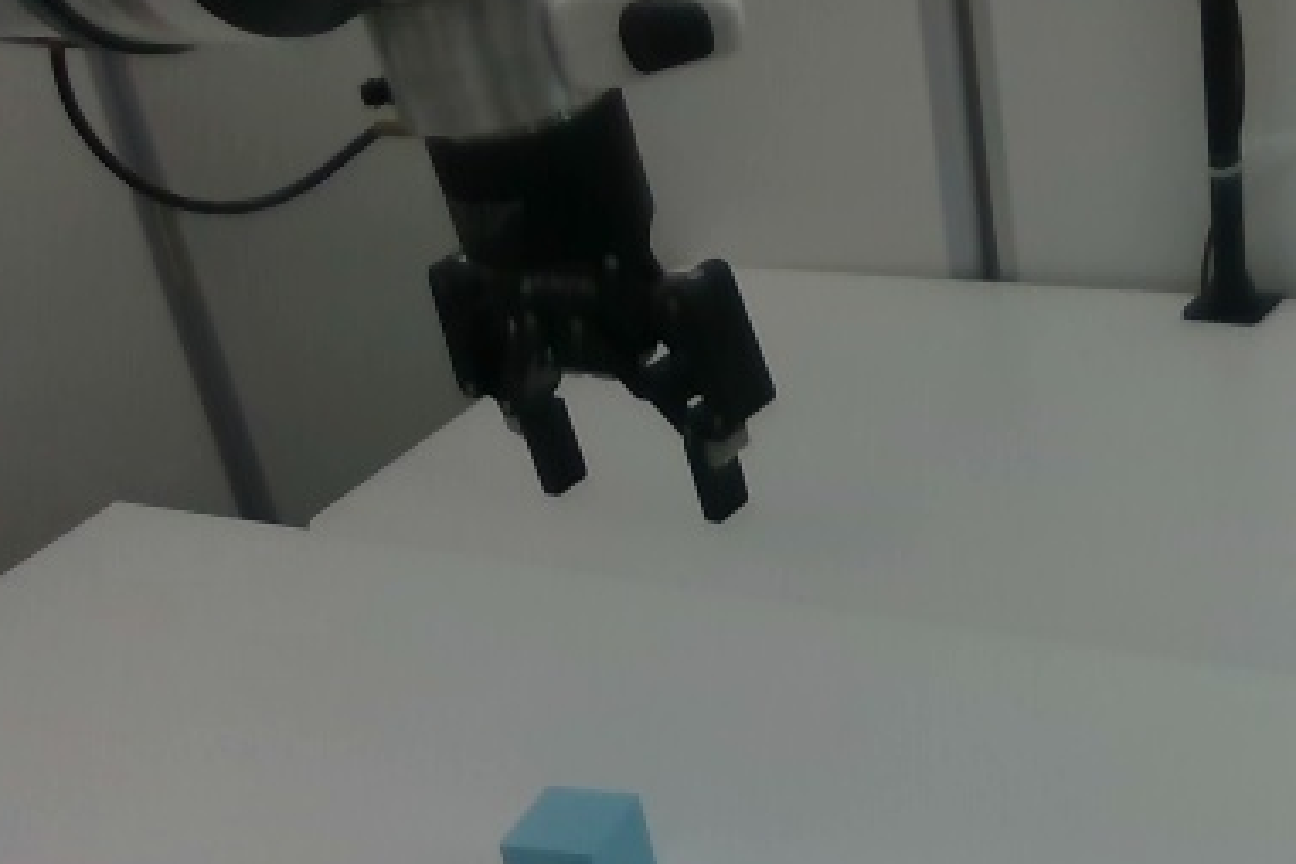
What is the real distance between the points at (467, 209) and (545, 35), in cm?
7.4
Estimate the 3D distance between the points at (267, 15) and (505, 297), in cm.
18.9
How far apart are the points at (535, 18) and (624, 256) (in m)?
0.093
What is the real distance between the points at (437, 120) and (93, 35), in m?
0.114
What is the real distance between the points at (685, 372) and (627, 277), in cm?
4.7
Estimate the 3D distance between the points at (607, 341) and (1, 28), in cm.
22.8
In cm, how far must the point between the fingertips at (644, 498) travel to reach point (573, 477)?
4.3
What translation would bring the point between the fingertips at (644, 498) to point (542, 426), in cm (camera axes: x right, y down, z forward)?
-4.3, -3.0, 0.5
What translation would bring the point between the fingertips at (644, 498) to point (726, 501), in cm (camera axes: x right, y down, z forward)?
3.8, 0.6, -3.8
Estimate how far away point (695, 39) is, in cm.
73.4
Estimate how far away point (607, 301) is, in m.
0.783
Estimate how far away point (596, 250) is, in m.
0.763
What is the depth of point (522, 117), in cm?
72.6
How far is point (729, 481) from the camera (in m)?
0.812
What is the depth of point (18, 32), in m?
0.693
